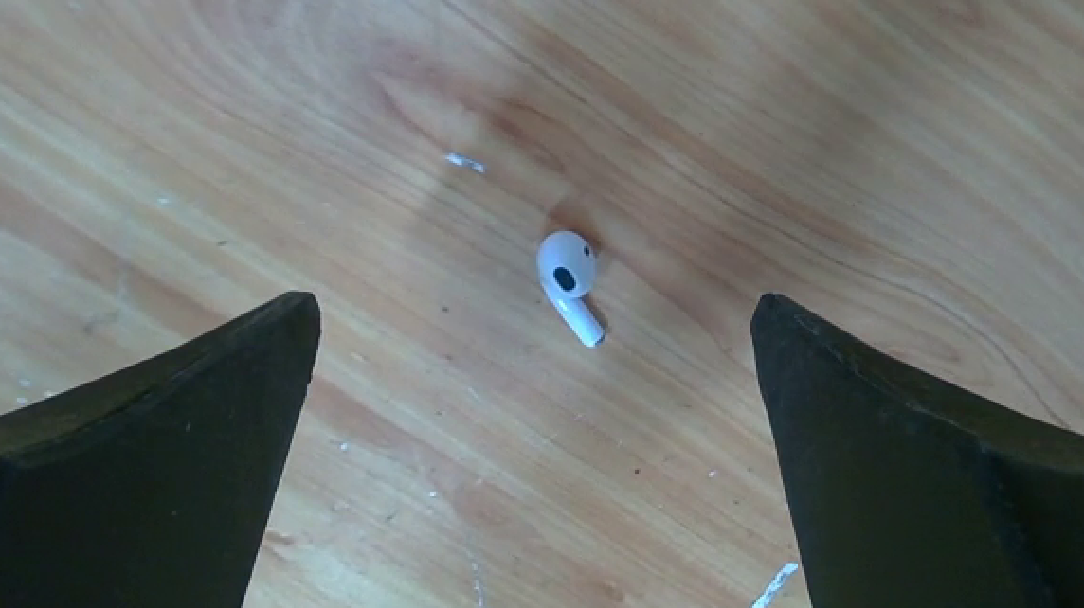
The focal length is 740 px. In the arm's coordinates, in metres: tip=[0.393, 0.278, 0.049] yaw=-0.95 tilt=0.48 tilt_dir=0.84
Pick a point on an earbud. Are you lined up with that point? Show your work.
Earbud: at (563, 256)
Spot straight below the gripper: (546, 271)
Offset right in the image: about 0.004 m
Offset up in the image: about 0.003 m
Image right, in the arm's axes = (cos(yaw), sin(yaw)) = (cos(-0.95), sin(-0.95)) = (0.582, -0.813)
Image up, in the arm's axes = (-sin(yaw), cos(yaw)) = (0.813, 0.582)
Move = offset right * image right + offset up * image up = 0.004 * (0.582, -0.813) + 0.003 * (0.813, 0.582) = (0.005, -0.002) m
Goal = tip + move = (0.393, 0.278) + (0.005, -0.002) = (0.398, 0.276) m
Length of the move = sqrt(0.005^2 + (-0.002)^2) = 0.005 m
Lined up (within 0.02 m)? 0.005 < 0.02, so yes
